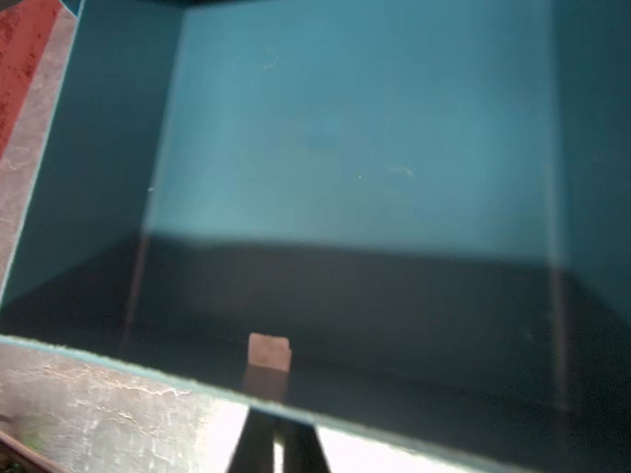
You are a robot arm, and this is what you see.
**Question:** I need the offset from my fingertips to the open drawer near (104, 147) along my own left/right, up/down and forward/back axes. [millimeters] A rough figure will do. Answer in a sentence.
**Answer:** Move the gripper 76mm left, 56mm up and 74mm forward.

